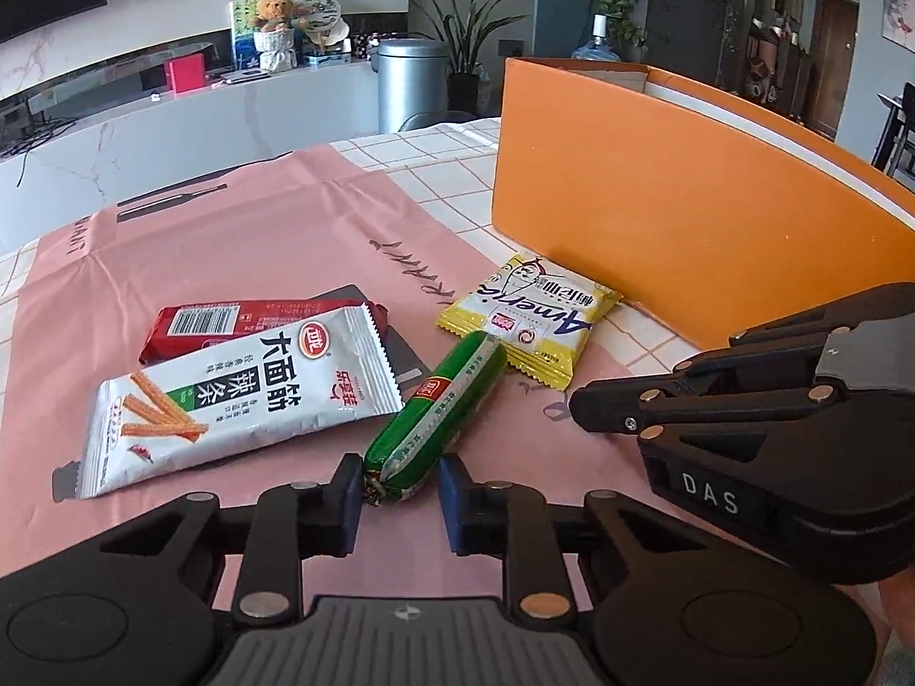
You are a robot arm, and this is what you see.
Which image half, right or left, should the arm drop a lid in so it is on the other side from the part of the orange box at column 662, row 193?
Left

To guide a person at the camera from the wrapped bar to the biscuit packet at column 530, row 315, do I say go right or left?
Right

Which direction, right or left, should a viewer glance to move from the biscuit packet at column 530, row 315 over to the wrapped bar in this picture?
Left

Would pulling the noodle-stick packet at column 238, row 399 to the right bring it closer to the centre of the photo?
Yes

